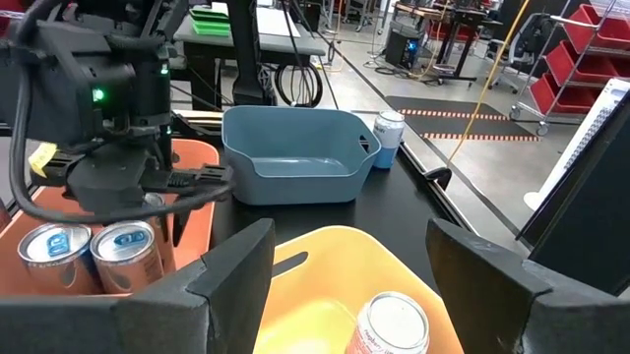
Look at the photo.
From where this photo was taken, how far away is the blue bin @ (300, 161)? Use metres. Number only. 0.715
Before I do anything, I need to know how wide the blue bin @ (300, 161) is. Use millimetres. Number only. 254
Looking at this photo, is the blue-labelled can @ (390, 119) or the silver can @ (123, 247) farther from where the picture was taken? blue-labelled can
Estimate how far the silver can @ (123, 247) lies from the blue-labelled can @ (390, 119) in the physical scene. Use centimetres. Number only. 55.2
